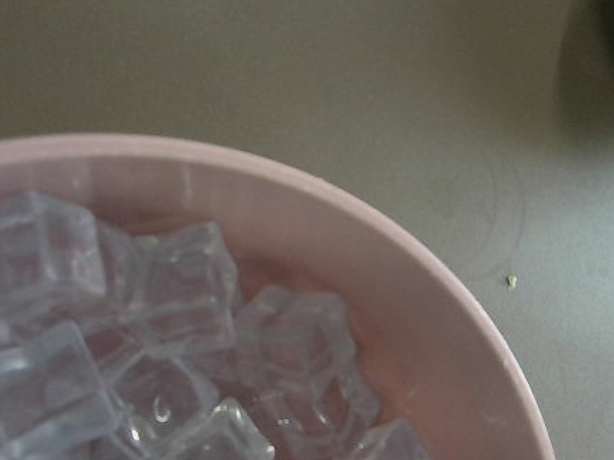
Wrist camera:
<question>How much distance separates the camera from the spot at (568, 384)? No need to be exact.</question>
<answer>Roughly 12 inches.</answer>
<question>Check if the spot at (55, 241) is closer to camera than the spot at (311, 137). Return a boolean.</question>
<answer>True</answer>
<question>Please tell me whether the spot at (410, 82) or the spot at (19, 210) is farther from the camera.</question>
<answer>The spot at (410, 82).</answer>
<question>How much distance separates the camera from the spot at (603, 273)? No need to be exact.</question>
<answer>Roughly 12 inches.</answer>
<question>Find the real distance, not the image one, between the spot at (469, 206) and the spot at (19, 210). No need to be exact.</question>
<answer>Roughly 7 inches.</answer>
<question>Along the viewing direction, how far away is the spot at (469, 206)? No need to be exact.</question>
<answer>Roughly 11 inches.</answer>
